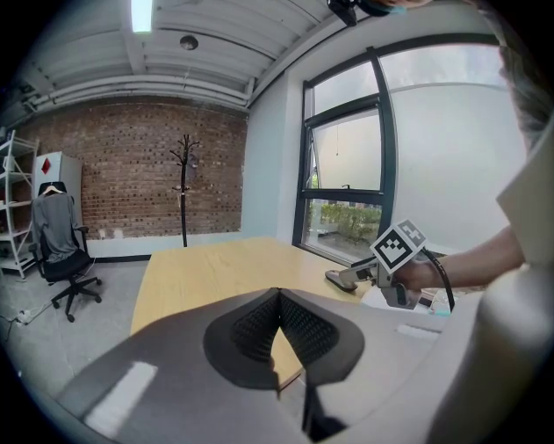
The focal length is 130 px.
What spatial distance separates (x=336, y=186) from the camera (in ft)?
4.102

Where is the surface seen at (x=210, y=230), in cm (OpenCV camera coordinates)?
(-110.9, 14.6, 206.0)

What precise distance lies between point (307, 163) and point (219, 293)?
148.7 centimetres

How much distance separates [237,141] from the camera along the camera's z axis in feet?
6.639

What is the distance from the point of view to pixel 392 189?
719mm

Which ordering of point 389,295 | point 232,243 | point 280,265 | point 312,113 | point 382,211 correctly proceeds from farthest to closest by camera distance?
point 312,113 > point 382,211 > point 232,243 > point 280,265 > point 389,295

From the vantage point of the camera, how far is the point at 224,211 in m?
2.142

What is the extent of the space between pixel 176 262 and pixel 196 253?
0.313 ft

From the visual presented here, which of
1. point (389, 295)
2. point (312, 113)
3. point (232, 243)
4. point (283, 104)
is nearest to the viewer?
point (389, 295)

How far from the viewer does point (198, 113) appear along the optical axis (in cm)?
155.3

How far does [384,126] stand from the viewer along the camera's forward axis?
0.695 m

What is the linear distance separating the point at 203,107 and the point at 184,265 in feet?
8.074

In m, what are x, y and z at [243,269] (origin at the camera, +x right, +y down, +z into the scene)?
(-0.108, 0.154, 0.407)

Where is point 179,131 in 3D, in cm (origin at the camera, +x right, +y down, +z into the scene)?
(-144.5, -135.1, 147.1)

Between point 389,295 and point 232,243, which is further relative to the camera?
point 232,243

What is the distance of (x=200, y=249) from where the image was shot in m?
0.525

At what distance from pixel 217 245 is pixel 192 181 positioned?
1.700m

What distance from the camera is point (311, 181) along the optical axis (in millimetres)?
1489

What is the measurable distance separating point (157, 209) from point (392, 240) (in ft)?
7.759

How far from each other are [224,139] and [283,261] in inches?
88.45

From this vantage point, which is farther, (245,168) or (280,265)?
(245,168)

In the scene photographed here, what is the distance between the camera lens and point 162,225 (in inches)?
63.45

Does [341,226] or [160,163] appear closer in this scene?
[341,226]
